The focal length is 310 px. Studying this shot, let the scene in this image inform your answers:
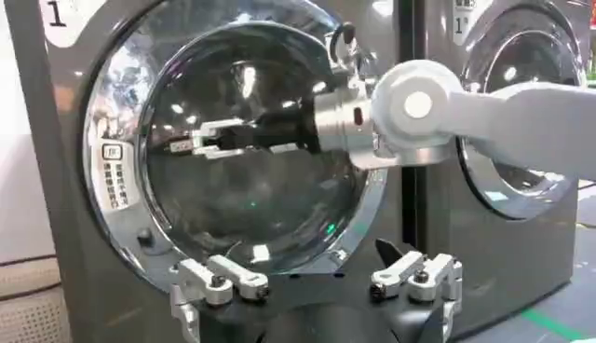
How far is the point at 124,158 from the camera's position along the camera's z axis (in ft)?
1.41

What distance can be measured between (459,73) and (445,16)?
0.425 ft

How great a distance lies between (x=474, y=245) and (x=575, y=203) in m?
0.46

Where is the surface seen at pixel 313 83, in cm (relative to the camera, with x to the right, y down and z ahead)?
(2.8, -17.5, 58.6)

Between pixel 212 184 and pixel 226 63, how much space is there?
0.681 ft

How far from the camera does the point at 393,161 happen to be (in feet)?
1.08

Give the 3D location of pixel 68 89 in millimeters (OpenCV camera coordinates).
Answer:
(-333, -125, 440)

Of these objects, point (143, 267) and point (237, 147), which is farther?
point (143, 267)

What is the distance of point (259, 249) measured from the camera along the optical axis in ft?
1.94

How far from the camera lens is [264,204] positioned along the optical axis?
59.9cm

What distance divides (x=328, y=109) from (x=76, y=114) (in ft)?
1.24

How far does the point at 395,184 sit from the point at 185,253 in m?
0.49

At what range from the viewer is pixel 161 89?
0.45m

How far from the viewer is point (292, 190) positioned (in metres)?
0.62

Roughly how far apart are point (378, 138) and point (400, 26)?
1.599 ft

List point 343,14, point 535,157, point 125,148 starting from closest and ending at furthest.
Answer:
point 535,157
point 125,148
point 343,14

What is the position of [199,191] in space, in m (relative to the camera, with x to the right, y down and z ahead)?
(-0.173, 0.028, 0.535)

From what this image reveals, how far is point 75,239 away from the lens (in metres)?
0.47

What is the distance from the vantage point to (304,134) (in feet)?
1.10

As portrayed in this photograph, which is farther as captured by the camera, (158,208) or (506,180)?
(506,180)

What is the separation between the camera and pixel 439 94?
0.919 ft

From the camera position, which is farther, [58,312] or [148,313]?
[58,312]

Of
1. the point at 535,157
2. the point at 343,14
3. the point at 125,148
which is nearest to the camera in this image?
the point at 535,157
